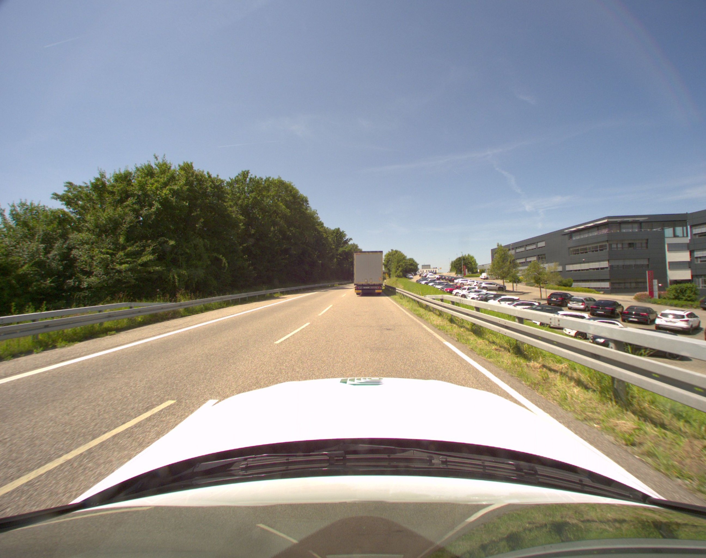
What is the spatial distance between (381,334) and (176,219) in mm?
19449

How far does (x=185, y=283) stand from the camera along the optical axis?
1874cm

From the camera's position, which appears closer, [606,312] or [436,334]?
[436,334]

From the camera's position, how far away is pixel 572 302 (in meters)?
30.5

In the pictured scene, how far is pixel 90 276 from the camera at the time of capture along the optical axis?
14338 mm

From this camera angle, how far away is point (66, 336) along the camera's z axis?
7843 mm

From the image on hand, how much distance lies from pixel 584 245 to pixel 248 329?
65753 millimetres

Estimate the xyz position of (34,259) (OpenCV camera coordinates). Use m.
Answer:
(-15.13, -0.81, 12.34)

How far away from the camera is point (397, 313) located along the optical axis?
11.7m

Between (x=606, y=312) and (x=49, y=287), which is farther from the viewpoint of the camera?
(x=606, y=312)

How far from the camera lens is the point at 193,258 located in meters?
19.3

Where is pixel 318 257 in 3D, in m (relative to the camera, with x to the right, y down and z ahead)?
(-9.32, -4.75, 62.06)

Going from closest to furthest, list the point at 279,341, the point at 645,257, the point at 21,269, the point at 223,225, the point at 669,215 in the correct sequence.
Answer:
the point at 279,341 → the point at 21,269 → the point at 223,225 → the point at 645,257 → the point at 669,215

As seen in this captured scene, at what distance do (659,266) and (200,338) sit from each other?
69.6 m

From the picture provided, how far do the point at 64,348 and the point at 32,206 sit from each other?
15306 millimetres

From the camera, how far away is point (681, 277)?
50.1 meters

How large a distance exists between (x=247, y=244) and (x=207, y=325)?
22.0 metres

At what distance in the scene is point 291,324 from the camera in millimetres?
9176

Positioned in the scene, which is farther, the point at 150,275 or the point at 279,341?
the point at 150,275

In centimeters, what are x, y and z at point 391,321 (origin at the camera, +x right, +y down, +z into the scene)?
(123, 156, 955)

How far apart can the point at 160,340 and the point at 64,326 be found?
3.22m

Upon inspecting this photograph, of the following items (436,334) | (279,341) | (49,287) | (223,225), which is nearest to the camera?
(279,341)

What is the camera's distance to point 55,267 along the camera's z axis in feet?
42.5
